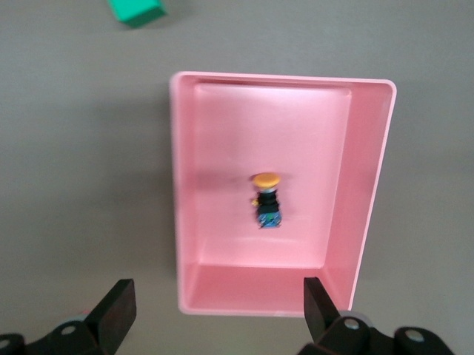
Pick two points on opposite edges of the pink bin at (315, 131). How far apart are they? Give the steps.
True span ≈ 24.2 cm
Edge pixels: (175, 192), (373, 199)
Span in the image = √((373 - 175)² + (199 - 192)²) = 198 px
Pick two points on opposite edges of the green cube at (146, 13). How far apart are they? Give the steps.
True span ≈ 6.2 cm
Edge pixels: (114, 13), (165, 13)
Span in the image = 165 - 114 = 51 px
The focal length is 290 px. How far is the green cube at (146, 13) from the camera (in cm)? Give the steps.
Distance from the camera = focal length · true span / span in the image = 290 · 6.2 / 51 = 35.3 cm
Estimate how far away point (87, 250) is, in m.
0.489
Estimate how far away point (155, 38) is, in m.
0.380
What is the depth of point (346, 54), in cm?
38.5
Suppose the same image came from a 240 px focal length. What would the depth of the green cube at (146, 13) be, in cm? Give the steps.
Distance from the camera = focal length · true span / span in the image = 240 · 6.2 / 51 = 29.2 cm
